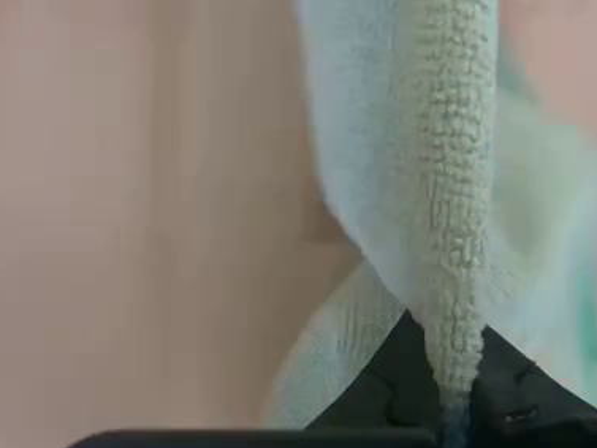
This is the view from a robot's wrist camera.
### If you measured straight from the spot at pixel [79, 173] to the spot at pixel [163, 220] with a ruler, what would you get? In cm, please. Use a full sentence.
The real-world distance between the spot at pixel [79, 173] and the spot at pixel [163, 220] is approximately 2.6 centimeters.

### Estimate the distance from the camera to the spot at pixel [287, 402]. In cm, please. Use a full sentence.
From the viewpoint of this photo, the spot at pixel [287, 402] is 16.3 centimeters away.

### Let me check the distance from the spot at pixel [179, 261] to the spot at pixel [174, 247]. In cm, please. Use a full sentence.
The 3D distance between the spot at pixel [179, 261] and the spot at pixel [174, 247] comes to 0.4 centimeters.

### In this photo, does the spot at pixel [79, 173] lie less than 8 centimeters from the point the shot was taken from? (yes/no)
No.

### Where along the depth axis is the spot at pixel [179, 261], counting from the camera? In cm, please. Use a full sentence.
The spot at pixel [179, 261] lies at roughly 16.0 centimeters from the camera.

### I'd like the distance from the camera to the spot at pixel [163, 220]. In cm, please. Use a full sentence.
The spot at pixel [163, 220] lies at roughly 15.9 centimeters from the camera.

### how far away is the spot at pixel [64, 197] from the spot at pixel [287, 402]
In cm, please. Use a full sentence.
The spot at pixel [287, 402] and the spot at pixel [64, 197] are 8.9 centimeters apart.

